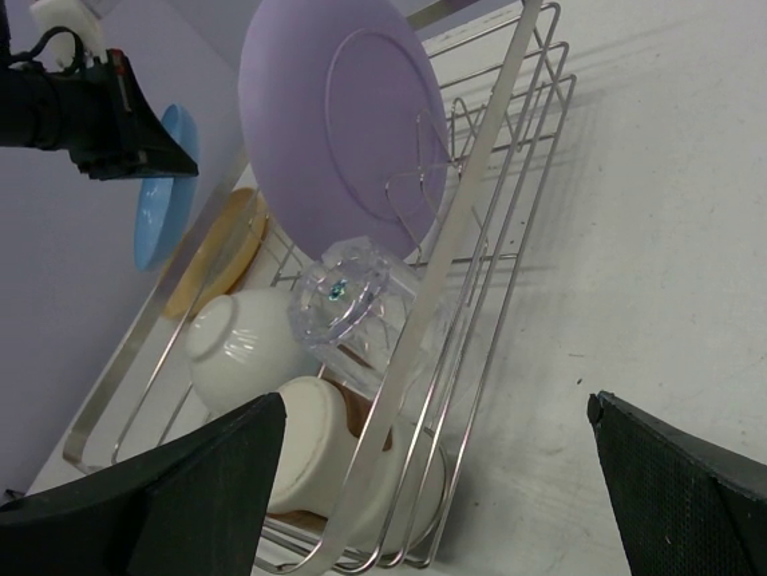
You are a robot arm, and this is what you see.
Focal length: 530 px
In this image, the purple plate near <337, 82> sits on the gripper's left.
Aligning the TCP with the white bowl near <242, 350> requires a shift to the left.
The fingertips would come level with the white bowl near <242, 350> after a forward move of 14.1 centimetres.
